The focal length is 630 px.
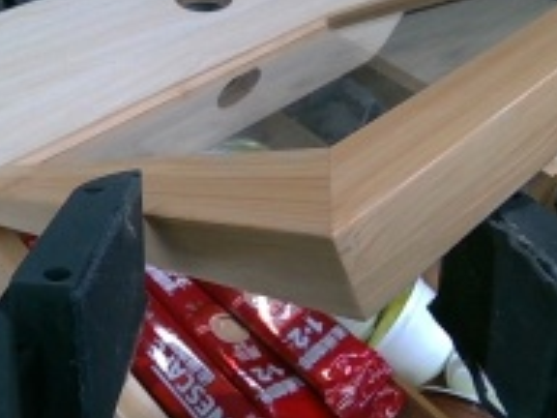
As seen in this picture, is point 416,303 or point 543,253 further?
point 416,303

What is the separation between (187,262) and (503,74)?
0.190ft

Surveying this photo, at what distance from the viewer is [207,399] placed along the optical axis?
0.670 ft

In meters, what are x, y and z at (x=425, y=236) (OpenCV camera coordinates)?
(0.018, 0.003, 0.078)

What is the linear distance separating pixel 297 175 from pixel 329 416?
0.14 meters

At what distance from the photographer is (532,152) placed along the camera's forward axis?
0.09 m

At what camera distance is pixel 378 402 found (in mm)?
212

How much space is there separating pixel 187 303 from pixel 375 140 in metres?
0.15

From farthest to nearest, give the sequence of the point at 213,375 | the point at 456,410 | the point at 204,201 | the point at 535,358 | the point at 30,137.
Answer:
the point at 30,137 → the point at 456,410 → the point at 213,375 → the point at 204,201 → the point at 535,358

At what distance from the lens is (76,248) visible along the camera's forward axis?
7.3 cm

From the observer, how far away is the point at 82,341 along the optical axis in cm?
6.6

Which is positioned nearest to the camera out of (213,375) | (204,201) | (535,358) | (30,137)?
(535,358)

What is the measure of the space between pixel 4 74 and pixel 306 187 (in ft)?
1.38

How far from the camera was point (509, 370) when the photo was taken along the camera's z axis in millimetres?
75

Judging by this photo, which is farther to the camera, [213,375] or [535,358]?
[213,375]

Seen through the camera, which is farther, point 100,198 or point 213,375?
point 213,375

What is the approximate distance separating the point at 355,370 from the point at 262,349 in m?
0.03

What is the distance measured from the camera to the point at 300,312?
8.81 inches

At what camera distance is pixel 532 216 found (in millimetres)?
81

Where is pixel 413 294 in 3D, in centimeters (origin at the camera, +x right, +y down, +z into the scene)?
(5.5, 3.5, 26.2)

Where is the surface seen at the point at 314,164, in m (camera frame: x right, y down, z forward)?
(0.005, -0.007, 0.091)

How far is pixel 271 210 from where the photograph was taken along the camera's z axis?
0.08 metres

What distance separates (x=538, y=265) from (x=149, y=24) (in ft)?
1.57
